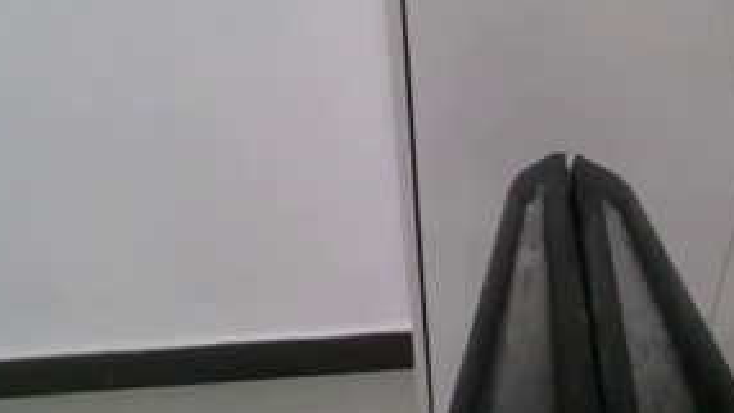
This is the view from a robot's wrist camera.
The camera's distance to the point at (340, 196) comes out to 94.6 cm.
Between the point at (381, 350) and the point at (21, 44), the one that comes first in depth is the point at (21, 44).
Looking through the camera, the point at (445, 206) is about 57.6 cm away.
